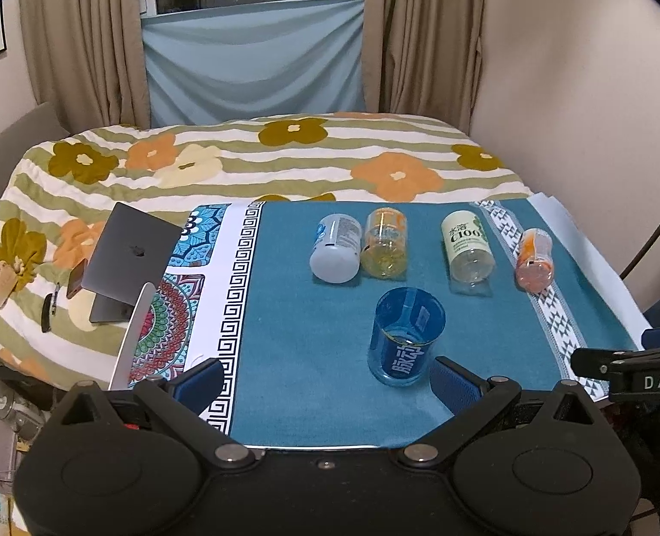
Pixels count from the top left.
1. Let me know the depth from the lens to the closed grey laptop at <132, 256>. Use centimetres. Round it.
It's roughly 62 cm from the lens.
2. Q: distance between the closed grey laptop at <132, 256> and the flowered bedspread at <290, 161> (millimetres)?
The distance is about 590 mm.
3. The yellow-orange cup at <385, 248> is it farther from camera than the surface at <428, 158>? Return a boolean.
false
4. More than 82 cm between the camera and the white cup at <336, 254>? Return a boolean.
false
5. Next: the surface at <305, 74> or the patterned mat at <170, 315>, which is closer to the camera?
The patterned mat at <170, 315> is in front.
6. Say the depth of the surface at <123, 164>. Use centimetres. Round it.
I'd estimate 104 cm.
